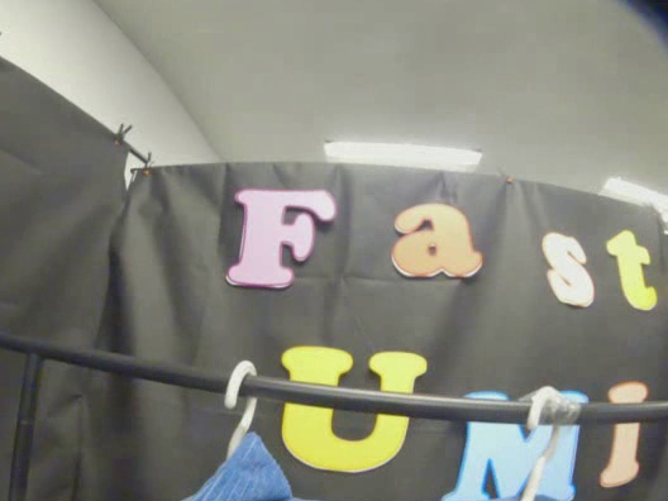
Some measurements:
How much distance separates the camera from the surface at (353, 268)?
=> Around 109.4 cm.
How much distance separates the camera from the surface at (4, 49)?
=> Around 85.2 cm.
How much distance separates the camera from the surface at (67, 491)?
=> Around 73.6 cm.
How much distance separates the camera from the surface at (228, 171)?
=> Around 130.1 cm.
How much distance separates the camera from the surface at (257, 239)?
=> Around 116.1 cm.
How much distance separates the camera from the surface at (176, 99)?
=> Around 246.9 cm.
